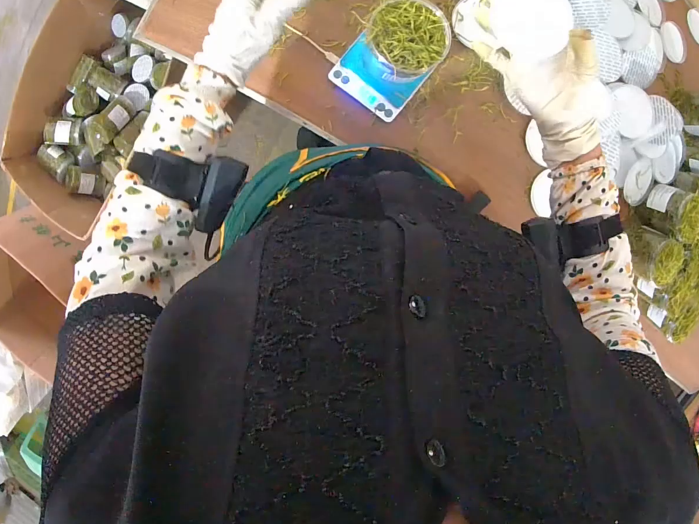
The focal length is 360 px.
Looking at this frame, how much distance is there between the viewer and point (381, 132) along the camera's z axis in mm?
457

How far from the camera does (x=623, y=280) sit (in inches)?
11.21

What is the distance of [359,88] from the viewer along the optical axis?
43.1 cm

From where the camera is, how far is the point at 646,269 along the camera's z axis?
0.435 metres

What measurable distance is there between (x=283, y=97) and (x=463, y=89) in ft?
0.819

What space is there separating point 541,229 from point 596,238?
0.062 m

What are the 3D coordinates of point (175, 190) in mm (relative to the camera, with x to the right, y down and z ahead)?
(-149, -58, 278)

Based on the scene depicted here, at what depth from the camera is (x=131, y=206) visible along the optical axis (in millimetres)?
252

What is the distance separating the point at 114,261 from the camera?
241mm

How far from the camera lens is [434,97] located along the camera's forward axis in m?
0.442

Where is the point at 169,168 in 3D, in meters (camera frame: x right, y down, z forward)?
(-0.150, -0.075, 0.265)

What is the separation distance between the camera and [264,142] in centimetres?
121.0

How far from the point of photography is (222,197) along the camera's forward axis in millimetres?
299

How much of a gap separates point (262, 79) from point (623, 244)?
1.569 feet

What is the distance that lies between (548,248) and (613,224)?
7.7cm

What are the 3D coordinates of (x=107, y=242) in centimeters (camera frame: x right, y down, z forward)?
(-19.8, -1.1, 24.5)
